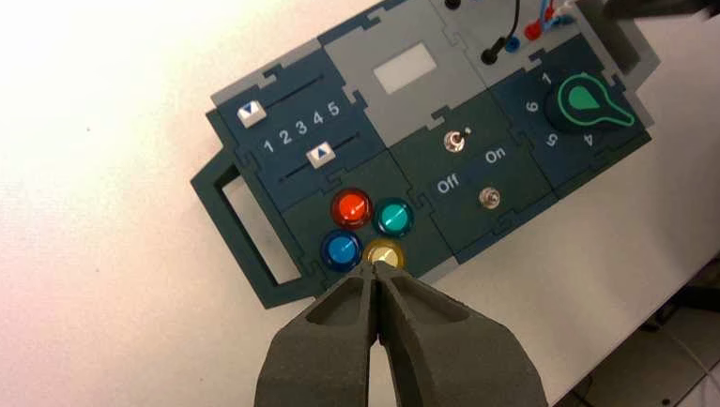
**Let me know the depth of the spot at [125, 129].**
394 millimetres

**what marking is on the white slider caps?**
Each cap has a blue triangle on it.

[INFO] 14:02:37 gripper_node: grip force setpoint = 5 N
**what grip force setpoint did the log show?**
The grip force setpoint was 5 N.

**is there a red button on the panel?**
Yes, there is.

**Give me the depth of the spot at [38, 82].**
391 millimetres

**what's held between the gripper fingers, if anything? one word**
Nothing

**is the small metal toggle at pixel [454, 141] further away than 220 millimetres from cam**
yes

